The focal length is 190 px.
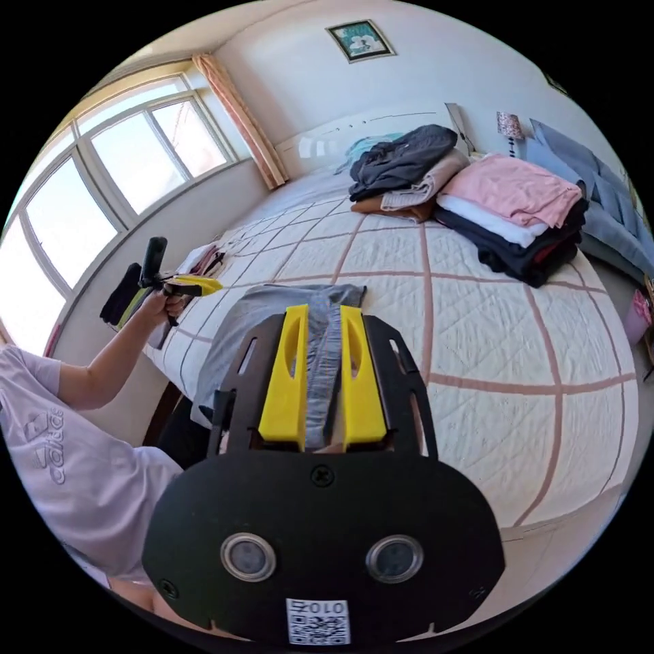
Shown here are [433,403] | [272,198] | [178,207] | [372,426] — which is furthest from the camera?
[272,198]

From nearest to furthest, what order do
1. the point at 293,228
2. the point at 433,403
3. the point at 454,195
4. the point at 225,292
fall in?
the point at 433,403, the point at 454,195, the point at 225,292, the point at 293,228

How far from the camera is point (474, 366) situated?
0.653ft

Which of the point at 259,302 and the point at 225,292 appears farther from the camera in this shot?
the point at 225,292

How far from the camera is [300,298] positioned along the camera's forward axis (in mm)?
360

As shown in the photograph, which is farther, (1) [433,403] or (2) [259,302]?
(2) [259,302]

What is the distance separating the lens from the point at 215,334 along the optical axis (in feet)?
1.350

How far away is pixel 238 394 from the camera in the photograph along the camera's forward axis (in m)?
0.070

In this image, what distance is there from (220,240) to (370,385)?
154.2 cm

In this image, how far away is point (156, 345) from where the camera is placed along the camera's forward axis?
1.889ft

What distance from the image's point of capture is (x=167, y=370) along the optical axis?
1.686 ft

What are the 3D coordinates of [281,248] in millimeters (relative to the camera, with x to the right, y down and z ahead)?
(-167, -296, 619)

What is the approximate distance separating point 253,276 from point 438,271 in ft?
1.692

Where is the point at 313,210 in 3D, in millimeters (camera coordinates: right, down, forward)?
(-74, -573, 785)

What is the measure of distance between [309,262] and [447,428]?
467 millimetres

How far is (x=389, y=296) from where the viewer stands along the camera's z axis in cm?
32.0

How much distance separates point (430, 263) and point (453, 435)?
1.015 ft

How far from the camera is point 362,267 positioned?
396 mm

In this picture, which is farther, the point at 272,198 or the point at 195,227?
the point at 272,198

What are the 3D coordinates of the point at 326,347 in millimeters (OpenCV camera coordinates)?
(-4, 21, 286)

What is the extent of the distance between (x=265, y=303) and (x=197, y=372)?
0.795 ft

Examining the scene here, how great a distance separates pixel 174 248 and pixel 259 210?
30.03 inches

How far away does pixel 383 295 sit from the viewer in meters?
0.326
